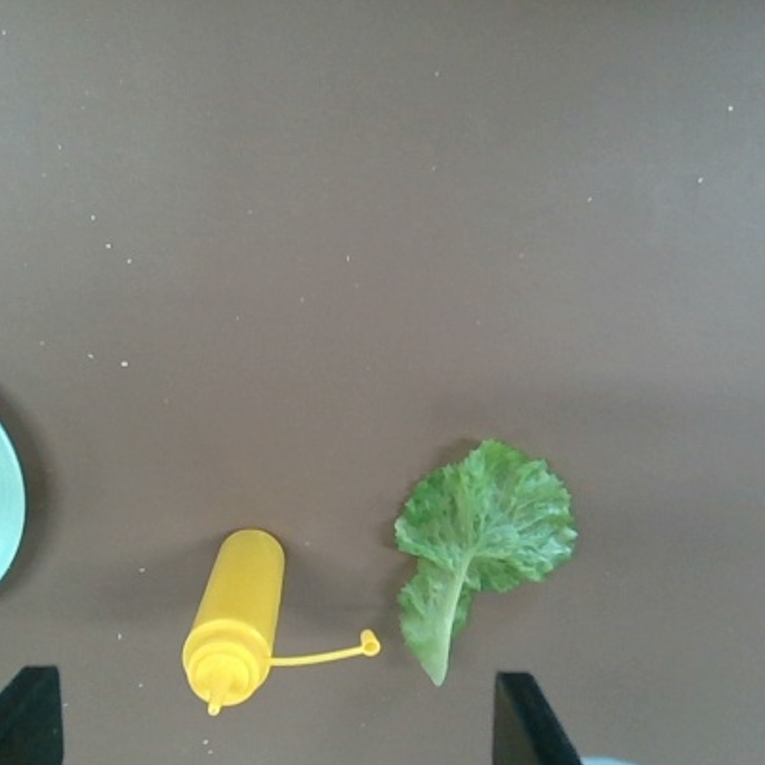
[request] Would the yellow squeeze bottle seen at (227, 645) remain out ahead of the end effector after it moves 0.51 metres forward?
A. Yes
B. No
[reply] B
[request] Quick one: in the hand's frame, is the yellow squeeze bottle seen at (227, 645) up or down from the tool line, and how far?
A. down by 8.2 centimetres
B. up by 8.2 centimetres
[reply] A
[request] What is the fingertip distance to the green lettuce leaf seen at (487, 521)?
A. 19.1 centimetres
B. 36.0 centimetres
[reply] B
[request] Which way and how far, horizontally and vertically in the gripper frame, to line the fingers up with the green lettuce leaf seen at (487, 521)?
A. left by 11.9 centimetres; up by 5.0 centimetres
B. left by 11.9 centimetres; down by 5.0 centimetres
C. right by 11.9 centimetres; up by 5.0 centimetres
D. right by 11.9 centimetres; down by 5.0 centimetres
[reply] D
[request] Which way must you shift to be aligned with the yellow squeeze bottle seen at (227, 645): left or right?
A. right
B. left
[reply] B
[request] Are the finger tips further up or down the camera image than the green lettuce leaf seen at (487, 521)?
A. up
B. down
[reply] B
